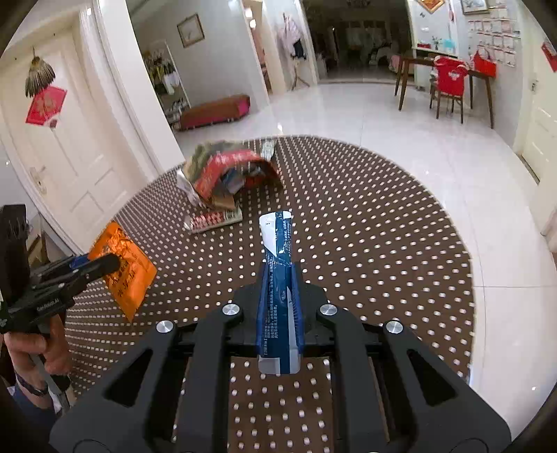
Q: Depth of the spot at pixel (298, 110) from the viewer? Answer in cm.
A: That's 271.0 centimetres.
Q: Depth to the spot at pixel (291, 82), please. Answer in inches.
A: Close to 148.3 inches.
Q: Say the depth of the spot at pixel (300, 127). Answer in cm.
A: Roughly 223.7 centimetres.
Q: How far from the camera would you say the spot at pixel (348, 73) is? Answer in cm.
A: 390.3 centimetres from the camera.
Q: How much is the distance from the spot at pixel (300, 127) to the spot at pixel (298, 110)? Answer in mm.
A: Close to 668 millimetres.
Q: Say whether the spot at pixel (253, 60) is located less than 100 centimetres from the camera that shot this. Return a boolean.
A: False
